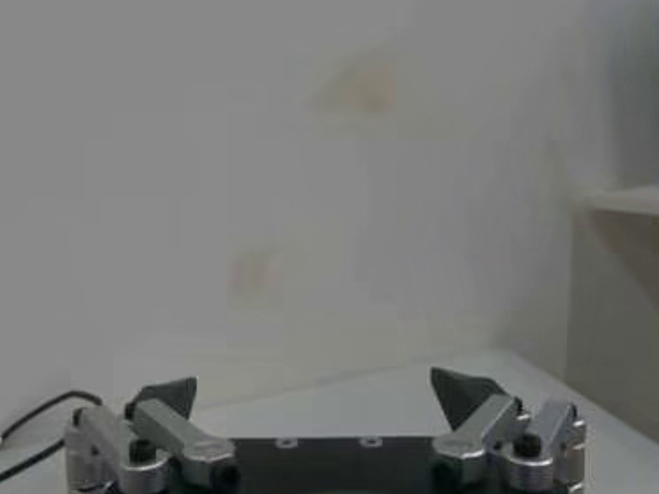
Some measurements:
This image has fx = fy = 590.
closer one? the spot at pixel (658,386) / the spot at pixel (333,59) the spot at pixel (333,59)
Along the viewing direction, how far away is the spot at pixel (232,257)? 641 millimetres
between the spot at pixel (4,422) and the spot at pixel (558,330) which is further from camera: the spot at pixel (558,330)
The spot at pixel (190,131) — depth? 618 millimetres
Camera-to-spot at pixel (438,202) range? 682 millimetres
